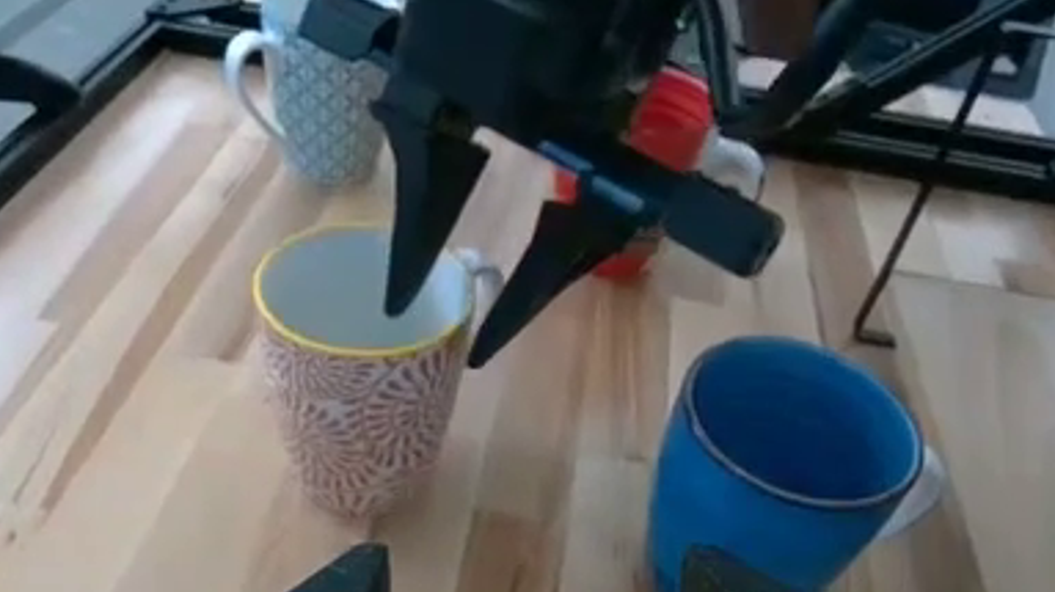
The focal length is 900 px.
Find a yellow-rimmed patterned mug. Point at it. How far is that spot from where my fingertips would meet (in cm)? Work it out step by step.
Where the fingertips would meet: at (548, 587), depth ≈ 11.0 cm
Yellow-rimmed patterned mug: at (370, 364), depth ≈ 32.3 cm
Forward = object depth − fingertip depth = 32.3 − 11.0 = 21.3 cm
Right of the fingertips ≈ -4.5 cm
Down from the fingertips ≈ -4.3 cm
Straight-line distance = √(forward² + right² + down²) = √(21.3² + (-4.5)² + (-4.3)²) = 22.2 cm
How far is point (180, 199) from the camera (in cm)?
56.1
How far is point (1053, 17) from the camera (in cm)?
57.5
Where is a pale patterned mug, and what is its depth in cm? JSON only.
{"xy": [318, 94], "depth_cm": 53.3}
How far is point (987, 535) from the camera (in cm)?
36.9
